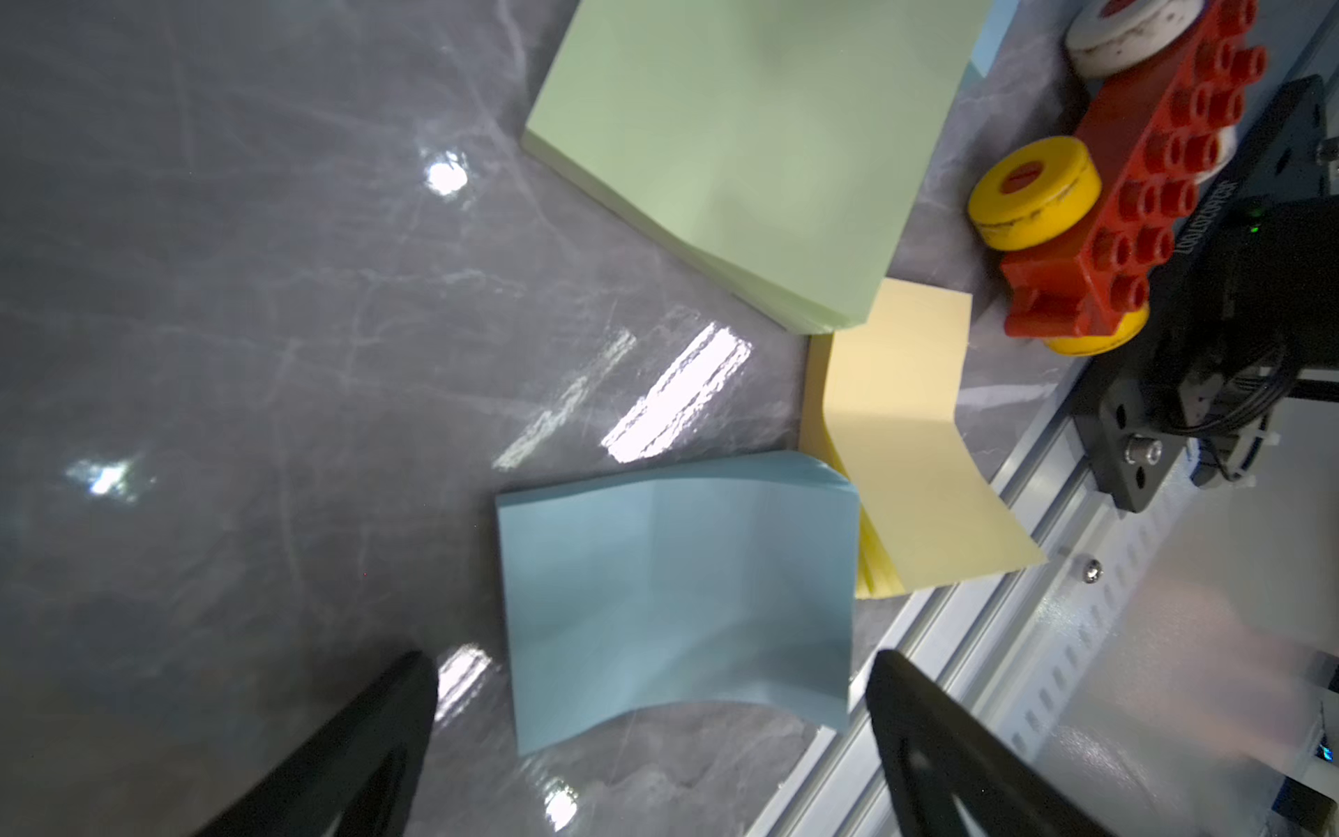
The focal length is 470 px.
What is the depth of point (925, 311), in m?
0.13
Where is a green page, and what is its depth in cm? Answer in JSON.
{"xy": [746, 123], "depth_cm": 9.7}
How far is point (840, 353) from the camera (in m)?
0.12
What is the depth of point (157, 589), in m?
0.08
